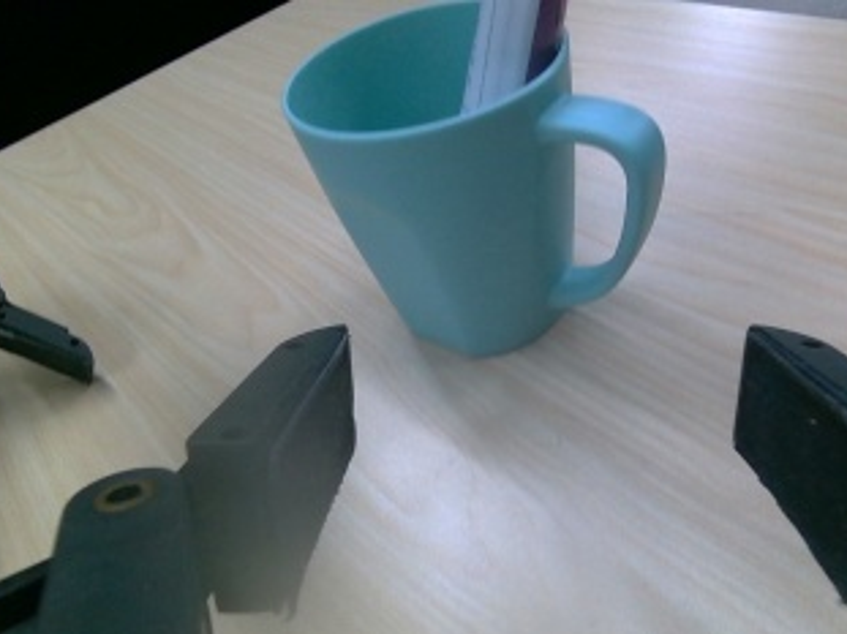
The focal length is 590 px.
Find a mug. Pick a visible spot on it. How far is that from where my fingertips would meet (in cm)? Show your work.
Where the fingertips would meet: at (541, 360), depth ≈ 11.2 cm
Mug: at (450, 183), depth ≈ 15.9 cm
Forward = object depth − fingertip depth = 15.9 − 11.2 = 4.7 cm
Right of the fingertips ≈ -2.1 cm
Down from the fingertips ≈ -4.5 cm
Straight-line distance = √(forward² + right² + down²) = √(4.7² + (-2.1)² + (-4.5)²) = 6.8 cm
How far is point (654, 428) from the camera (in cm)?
19.3
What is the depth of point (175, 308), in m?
0.283
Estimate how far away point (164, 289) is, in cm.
29.5
